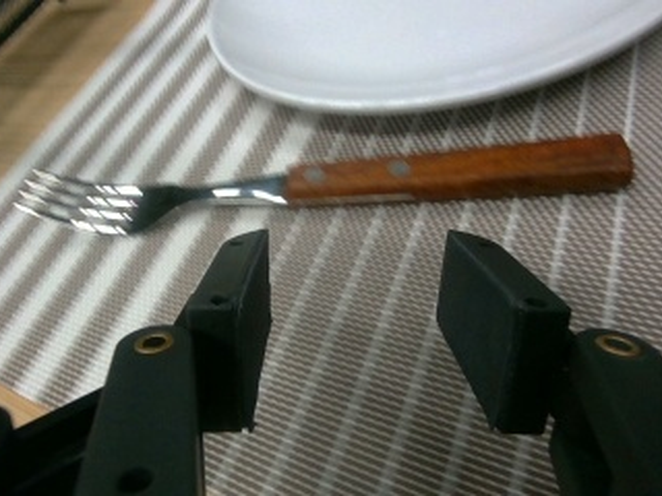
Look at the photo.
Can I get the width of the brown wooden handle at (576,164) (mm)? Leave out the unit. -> 13
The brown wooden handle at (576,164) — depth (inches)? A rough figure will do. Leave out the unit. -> 5
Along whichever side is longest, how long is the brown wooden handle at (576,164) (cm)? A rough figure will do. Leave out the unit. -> 10
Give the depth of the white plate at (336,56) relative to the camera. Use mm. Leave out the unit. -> 187
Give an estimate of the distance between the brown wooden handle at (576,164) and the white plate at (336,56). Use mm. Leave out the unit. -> 107
